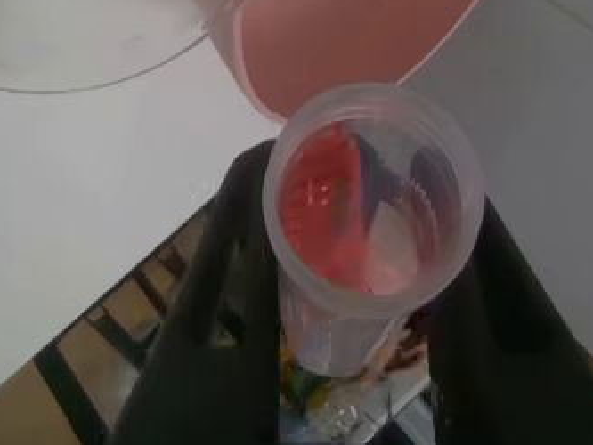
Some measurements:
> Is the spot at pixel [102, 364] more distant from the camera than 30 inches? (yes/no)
yes
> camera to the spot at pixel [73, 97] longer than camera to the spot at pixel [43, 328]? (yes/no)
no
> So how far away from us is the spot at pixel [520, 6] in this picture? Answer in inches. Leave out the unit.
16.0
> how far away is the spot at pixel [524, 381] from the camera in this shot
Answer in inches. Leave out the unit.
2.9
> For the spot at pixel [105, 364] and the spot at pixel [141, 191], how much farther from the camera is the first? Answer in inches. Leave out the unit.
25.8
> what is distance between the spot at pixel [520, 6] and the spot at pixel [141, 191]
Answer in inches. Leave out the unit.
11.7
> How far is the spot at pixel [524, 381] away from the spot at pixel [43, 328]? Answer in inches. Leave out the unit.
13.5
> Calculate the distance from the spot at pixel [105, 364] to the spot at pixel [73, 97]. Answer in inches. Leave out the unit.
32.4
